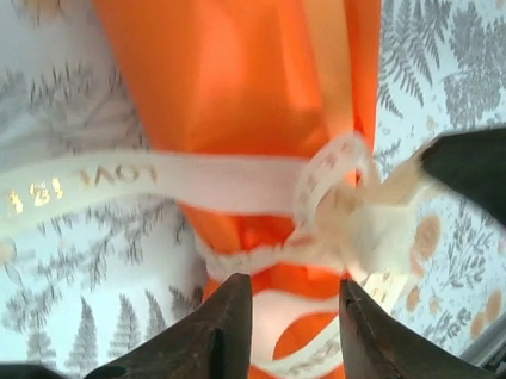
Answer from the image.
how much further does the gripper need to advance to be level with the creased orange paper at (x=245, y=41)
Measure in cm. 7.4
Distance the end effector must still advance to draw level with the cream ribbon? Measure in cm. 2.2
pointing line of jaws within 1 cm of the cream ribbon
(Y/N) N
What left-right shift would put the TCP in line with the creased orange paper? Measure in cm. 1.8 left
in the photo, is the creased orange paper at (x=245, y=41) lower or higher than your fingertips higher
